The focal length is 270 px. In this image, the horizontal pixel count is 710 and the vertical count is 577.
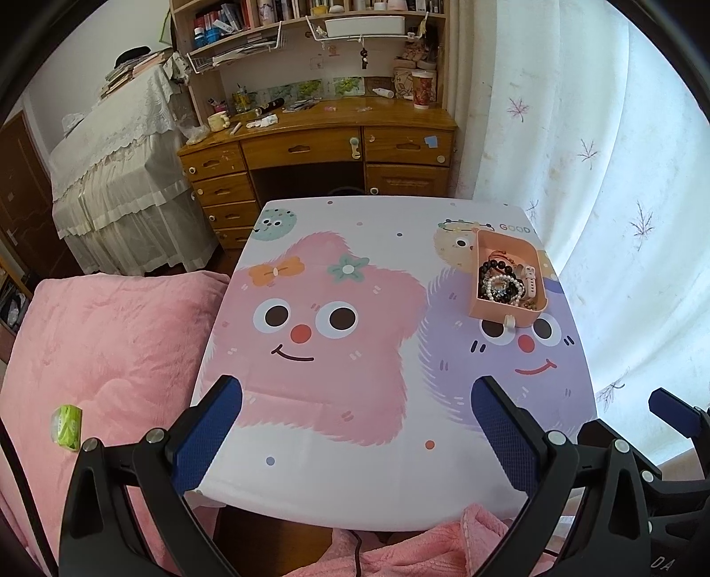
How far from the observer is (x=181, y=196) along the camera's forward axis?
1.116 metres

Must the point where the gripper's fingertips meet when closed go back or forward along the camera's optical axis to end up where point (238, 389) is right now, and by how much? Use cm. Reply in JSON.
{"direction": "back", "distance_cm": 2.6}

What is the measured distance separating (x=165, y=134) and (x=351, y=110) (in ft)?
2.937

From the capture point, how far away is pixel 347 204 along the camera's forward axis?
61.7cm

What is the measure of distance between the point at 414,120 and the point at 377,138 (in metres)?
0.155

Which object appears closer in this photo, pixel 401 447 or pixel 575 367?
pixel 401 447

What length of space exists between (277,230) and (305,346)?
0.992ft

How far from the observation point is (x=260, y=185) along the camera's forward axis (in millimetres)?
1128

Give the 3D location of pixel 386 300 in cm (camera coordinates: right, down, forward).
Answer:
(5.5, -0.2, 45.1)

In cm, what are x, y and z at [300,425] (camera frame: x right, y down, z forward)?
(-7.3, 17.0, 34.3)

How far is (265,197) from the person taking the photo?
1201 millimetres

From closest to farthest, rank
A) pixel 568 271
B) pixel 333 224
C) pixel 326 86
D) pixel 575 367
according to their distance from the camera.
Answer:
pixel 575 367, pixel 568 271, pixel 333 224, pixel 326 86

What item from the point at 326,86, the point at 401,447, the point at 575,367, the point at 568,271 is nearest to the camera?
the point at 401,447

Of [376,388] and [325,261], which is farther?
[325,261]

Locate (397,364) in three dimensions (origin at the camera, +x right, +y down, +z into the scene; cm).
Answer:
(6.3, 9.2, 38.5)

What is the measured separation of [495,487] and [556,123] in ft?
2.050

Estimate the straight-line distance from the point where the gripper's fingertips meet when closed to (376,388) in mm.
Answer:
254

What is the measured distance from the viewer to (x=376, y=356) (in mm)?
396

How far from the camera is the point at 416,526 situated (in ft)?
0.820

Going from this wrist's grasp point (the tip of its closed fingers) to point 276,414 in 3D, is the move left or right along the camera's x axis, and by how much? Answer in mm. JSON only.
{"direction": "left", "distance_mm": 109}

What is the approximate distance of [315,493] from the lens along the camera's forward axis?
286 mm

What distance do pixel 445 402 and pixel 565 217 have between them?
0.457m

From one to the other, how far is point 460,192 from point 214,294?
0.878m

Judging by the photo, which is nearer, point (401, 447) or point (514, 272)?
point (401, 447)

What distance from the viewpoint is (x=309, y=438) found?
332mm

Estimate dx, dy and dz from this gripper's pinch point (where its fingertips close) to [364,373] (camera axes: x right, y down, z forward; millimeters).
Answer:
(16, 68, 251)

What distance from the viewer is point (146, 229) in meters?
1.165
